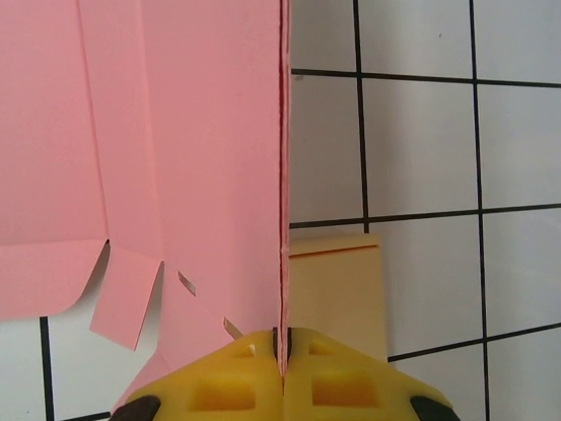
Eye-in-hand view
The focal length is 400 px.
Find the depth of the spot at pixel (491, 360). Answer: 313mm, roughly.
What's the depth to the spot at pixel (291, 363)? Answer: It's roughly 76mm from the lens.
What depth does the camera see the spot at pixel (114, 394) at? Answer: Somewhere near 226mm.
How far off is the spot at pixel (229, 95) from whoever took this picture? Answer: Roughly 100mm.
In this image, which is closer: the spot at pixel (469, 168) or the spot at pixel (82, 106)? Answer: The spot at pixel (82, 106), I think.
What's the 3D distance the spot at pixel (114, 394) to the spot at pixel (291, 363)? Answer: That's roughly 194mm.
